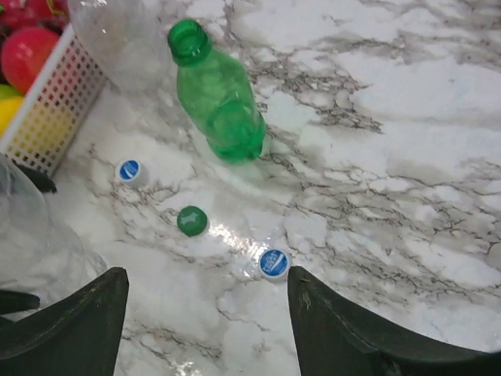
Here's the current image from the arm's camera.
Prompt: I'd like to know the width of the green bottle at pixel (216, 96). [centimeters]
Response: about 5.8 cm

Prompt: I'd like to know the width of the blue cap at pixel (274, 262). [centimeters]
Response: about 2.8 cm

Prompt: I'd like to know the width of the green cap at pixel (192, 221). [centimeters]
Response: about 3.1 cm

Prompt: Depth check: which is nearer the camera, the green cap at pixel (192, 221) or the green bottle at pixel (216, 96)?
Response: the green bottle

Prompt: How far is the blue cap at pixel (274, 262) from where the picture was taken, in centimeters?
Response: about 34.3 cm

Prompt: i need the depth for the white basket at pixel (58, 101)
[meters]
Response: about 0.435 m

